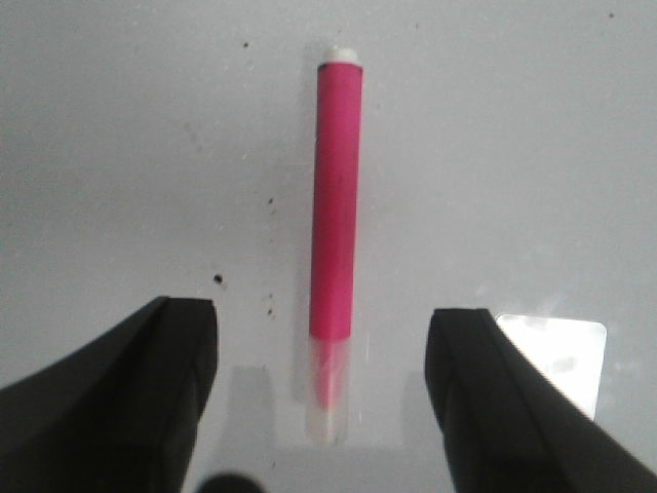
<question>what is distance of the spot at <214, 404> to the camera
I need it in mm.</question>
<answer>199</answer>
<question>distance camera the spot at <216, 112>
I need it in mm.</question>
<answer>194</answer>
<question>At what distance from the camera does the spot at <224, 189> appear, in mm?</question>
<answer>196</answer>
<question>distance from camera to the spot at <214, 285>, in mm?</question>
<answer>197</answer>
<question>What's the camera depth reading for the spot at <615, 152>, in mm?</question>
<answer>189</answer>
